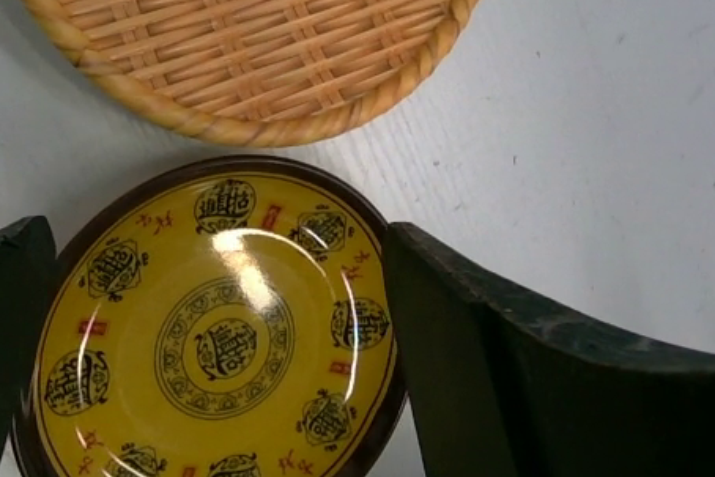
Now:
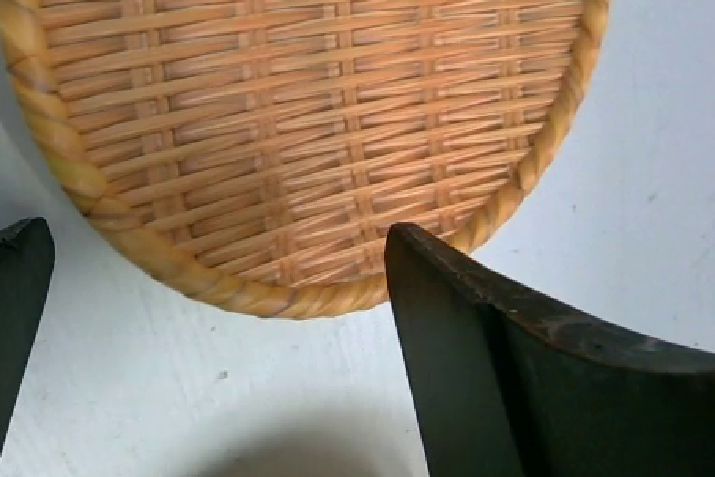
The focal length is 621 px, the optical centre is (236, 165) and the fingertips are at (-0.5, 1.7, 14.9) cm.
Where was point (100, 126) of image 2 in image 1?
[77, 0]
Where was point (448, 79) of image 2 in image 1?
out of view
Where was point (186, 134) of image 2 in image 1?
[148, 3]
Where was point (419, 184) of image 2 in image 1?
[363, 31]
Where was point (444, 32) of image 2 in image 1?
out of view
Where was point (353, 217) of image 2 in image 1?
[308, 63]
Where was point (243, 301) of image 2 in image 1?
[216, 132]
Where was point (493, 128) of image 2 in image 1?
out of view
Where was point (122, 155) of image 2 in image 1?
[98, 21]
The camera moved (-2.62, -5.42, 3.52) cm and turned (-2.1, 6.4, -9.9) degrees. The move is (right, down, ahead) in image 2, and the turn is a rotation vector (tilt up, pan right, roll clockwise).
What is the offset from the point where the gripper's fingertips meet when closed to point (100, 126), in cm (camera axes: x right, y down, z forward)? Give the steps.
Match in image 1: (77, 0)
Lens distortion: small
Corrected for the turn = (77, 0) rotated by (2.1, -6.4, 9.9) degrees = (33, -63)
Disparity in y = -63 - 126 = -189 px
Pixels from centre = -63 - 165 = -228 px
Depth = (focal length * move down - pixels from centre * move ahead) / disparity = (621 * (-5.42) - (-228) * 3.52) / (-189) = (-3365.82 - (-802.56)) / (-189) = -2563.26 / (-189) = 13.6 cm
Right of the camera = (x - centre x) * depth / focal length = (100 - 236) * 13.6 / 621 = -3.0 cm
Down from the camera = (y - centre y) * depth / focal length = (126 - 165) * 13.6 / 621 = -0.9 cm
From the fingertips = (right, down, depth) - fingertips = (-3.0, -0.9, 13.6) - (-0.5, 1.7, 14.9) = (-2.5, -2.6, -1.3) cm
Would closing now pinch that exact spot? no
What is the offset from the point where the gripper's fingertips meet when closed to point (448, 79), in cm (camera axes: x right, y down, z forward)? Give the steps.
Match in image 1: out of view, so can't triangulate
Depth by eye ≈ 18.2 cm
Right of the camera = (x - centre x) * depth / focal length = (448 - 236) * 18.2 / 621 = 6.2 cm
Down from the camera = (y - centre y) * depth / focal length = (79 - 165) * 18.2 / 621 = -2.5 cm
From the fingertips = (right, down, depth) - fingertips = (6.2, -2.5, 18.2) - (-0.5, 1.7, 14.9) = (6.7, -4.2, 3.3) cm
Would closing now pinch that exact spot? no
